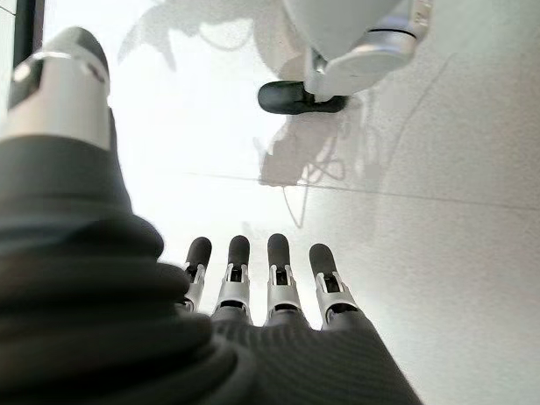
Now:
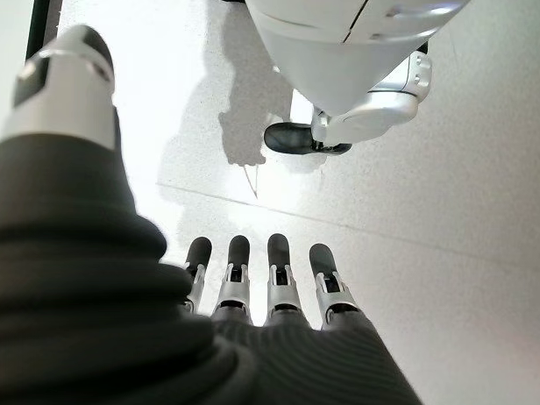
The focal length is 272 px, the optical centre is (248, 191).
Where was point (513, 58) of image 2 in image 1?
out of view
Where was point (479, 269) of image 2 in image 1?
[502, 216]
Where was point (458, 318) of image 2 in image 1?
[487, 275]
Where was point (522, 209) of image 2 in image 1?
out of view
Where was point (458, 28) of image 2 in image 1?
out of view
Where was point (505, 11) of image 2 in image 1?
out of view
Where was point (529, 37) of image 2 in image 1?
out of view
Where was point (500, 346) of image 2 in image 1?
out of view
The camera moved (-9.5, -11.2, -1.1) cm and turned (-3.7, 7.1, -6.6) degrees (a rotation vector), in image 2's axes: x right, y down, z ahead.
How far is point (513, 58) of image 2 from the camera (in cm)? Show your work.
In image 1: out of view, so can't triangulate
Depth by eye ≈ 60.3 cm
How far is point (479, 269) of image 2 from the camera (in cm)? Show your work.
In image 1: (502, 216)
Lens distortion: too large to triangulate
Depth by eye ≈ 64.9 cm
